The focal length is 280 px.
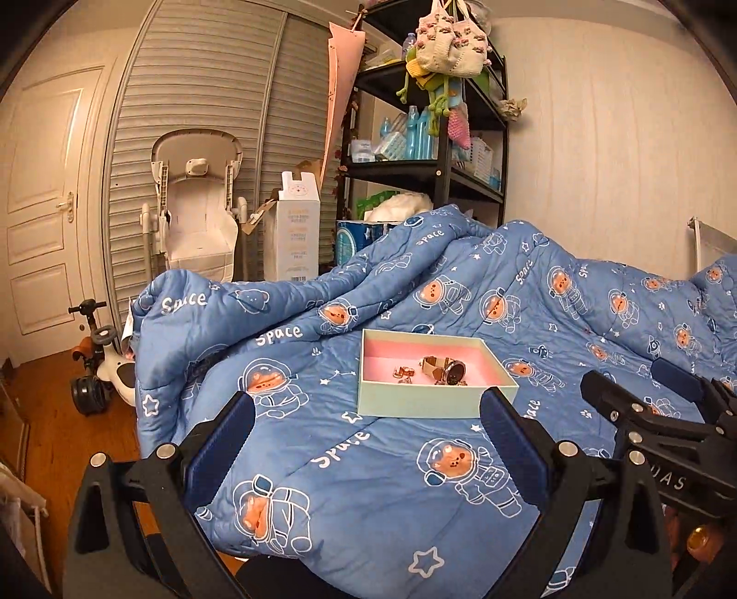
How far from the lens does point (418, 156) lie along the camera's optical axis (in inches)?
35.36

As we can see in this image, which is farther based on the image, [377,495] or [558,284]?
[558,284]

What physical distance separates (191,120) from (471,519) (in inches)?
67.36

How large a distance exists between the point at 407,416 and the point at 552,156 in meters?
1.57

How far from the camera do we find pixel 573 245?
1180 millimetres

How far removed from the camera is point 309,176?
2.274ft

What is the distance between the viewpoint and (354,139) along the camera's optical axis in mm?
1025

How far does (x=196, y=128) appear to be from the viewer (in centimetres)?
97.3

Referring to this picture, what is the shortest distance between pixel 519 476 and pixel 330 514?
17.6 centimetres

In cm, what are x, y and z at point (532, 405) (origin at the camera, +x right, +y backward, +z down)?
(23.6, -33.9, 13.7)

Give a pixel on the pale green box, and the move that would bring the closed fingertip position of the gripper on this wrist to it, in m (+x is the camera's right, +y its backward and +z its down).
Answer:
(438, 401), offset (0.082, -0.179, 0.071)

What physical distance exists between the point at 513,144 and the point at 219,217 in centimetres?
164.6

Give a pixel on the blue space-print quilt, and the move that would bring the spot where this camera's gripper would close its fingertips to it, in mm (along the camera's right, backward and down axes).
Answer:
[369, 484], offset (1, -85, 119)

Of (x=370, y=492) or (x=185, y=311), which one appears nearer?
(x=370, y=492)

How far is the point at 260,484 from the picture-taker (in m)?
0.21

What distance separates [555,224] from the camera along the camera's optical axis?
1.22m

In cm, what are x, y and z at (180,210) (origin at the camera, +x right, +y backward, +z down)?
(-90.5, -108.3, -48.0)

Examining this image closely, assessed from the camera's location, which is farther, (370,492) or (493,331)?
(493,331)

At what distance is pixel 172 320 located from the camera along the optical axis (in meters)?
0.31
